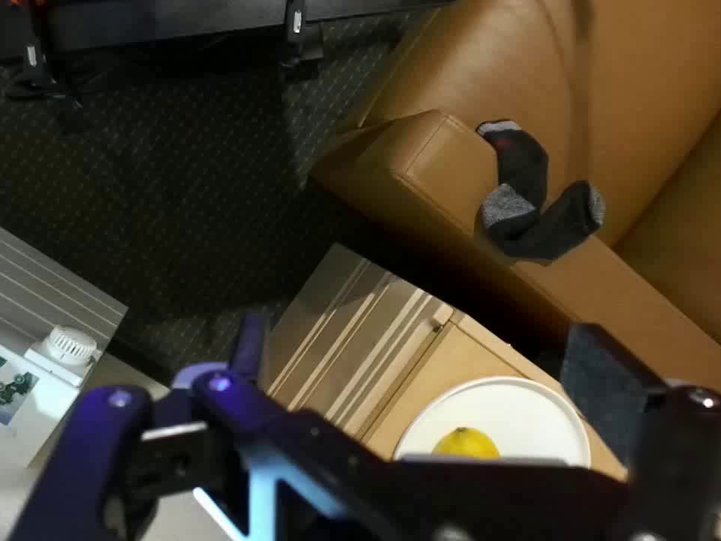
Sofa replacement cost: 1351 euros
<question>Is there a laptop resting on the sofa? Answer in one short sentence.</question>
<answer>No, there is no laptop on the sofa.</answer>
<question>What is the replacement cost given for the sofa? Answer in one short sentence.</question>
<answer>The sofa's replacement cost is 1351 euros.</answer>
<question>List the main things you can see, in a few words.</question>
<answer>Leather sofa, socks, plate, yellow fruit, wooden cabinet, carpet, gripper</answer>
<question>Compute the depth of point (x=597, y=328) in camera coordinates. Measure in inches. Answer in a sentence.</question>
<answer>In this image, the depth of point (x=597, y=328) is roughly 6.0 inches.</answer>
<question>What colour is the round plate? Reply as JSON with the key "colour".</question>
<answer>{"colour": "white"}</answer>
